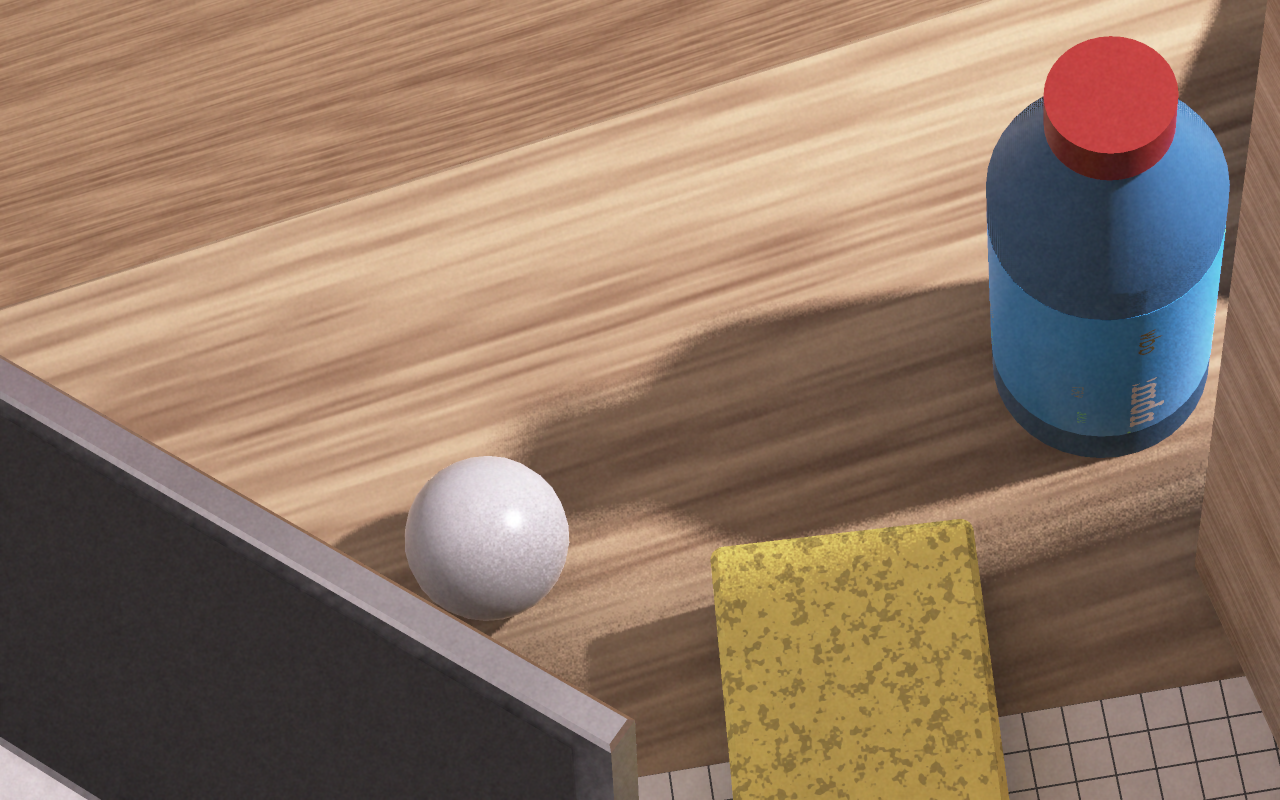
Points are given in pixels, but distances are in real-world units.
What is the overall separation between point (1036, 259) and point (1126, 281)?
0.022 metres

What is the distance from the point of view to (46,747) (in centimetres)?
77.4

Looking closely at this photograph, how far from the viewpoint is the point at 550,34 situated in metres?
1.755

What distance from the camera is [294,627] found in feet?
1.978

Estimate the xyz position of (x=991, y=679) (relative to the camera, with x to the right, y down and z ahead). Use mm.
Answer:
(86, 68, 748)

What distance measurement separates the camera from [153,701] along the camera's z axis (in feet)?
2.272

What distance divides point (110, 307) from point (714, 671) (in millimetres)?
205

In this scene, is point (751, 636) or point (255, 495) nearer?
point (751, 636)

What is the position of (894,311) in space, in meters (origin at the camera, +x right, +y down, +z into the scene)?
(0.069, -0.024, 0.833)

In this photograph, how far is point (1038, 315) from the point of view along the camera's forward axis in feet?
2.432

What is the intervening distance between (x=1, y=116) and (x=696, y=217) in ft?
3.313

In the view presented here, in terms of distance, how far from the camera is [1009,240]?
0.724 metres

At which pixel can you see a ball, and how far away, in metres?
(486, 538), 0.776 metres

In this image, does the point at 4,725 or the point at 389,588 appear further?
the point at 4,725

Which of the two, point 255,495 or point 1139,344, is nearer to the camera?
point 1139,344

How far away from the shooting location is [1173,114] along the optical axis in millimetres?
684

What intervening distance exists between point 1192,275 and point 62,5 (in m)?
1.195

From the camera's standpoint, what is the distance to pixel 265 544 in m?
0.582
